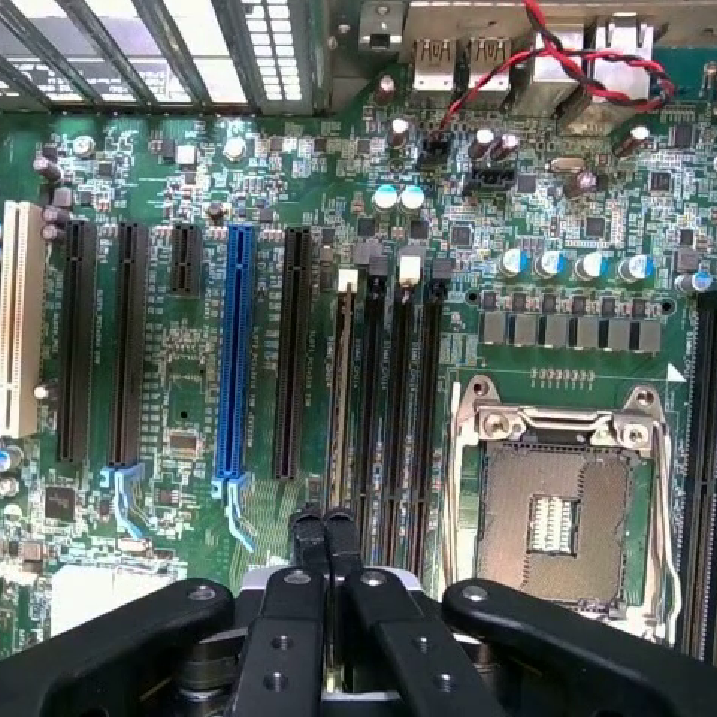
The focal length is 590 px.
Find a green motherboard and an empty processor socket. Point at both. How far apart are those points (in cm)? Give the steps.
Green motherboard: at (188, 344), depth ≈ 22.1 cm
Empty processor socket: at (559, 517), depth ≈ 20.7 cm
Offset across the image ≈ 14.7 cm
Depth offset = 22.1 − 20.7 = 1.4 cm
Total distance = √(offset across the image² + depth offset²) = √(14.7² + 1.4²) = 14.8 cm
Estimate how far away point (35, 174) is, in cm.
22.4
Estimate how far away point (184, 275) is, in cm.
21.2
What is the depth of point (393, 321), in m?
0.209
